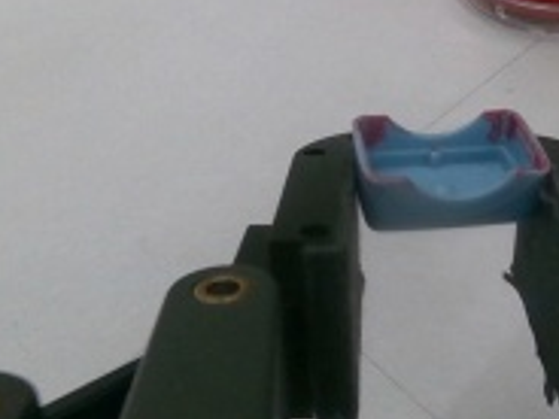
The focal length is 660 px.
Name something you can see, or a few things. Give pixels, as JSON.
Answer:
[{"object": "blue cap", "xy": [448, 174]}]

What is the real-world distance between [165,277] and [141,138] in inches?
2.21

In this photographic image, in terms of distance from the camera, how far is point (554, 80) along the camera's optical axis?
19.9 centimetres

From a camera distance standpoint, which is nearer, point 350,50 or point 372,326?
point 372,326

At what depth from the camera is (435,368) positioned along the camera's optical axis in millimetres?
149

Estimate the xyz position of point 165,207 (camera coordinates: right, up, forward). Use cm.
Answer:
(-3.2, 0.0, 19.9)

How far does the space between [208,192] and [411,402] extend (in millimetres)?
88

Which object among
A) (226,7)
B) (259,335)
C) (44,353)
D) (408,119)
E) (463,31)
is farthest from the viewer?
(226,7)

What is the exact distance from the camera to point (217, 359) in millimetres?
66

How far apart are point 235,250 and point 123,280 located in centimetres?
3.1

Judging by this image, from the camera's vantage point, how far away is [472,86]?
0.674 feet

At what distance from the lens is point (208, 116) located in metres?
0.221

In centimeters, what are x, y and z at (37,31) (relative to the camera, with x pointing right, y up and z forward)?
(-8.8, 6.5, 26.9)

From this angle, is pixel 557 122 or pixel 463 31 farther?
pixel 463 31

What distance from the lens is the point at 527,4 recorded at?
0.686 feet

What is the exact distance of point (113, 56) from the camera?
0.250 meters

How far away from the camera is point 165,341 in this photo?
6.9cm

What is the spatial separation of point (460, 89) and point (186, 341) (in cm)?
16.0
